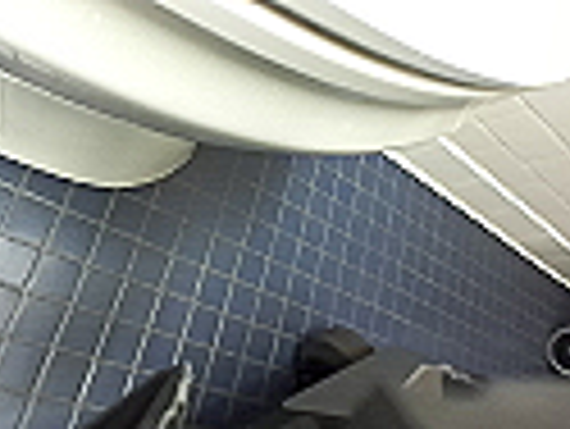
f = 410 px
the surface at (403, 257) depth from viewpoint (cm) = 89.6
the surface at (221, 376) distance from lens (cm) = 58.7
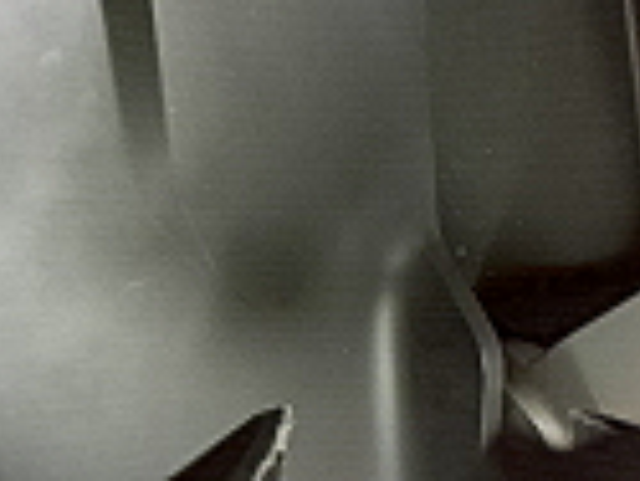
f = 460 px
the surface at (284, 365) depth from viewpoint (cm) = 20.9
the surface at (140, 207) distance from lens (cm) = 18.8
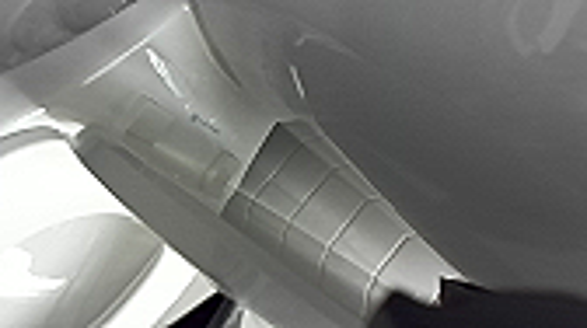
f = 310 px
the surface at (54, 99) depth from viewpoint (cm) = 22.6
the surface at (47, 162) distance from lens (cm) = 23.2
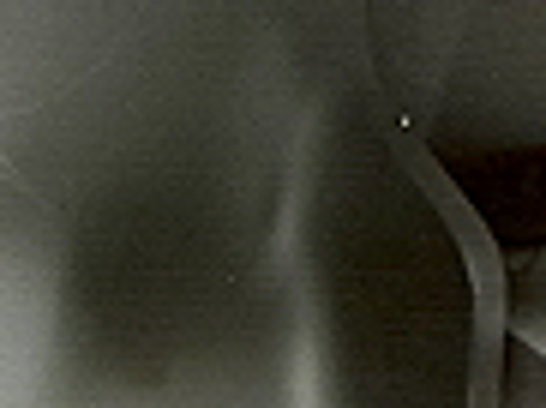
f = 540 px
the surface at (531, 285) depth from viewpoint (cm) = 14.0
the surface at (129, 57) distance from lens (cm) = 13.8
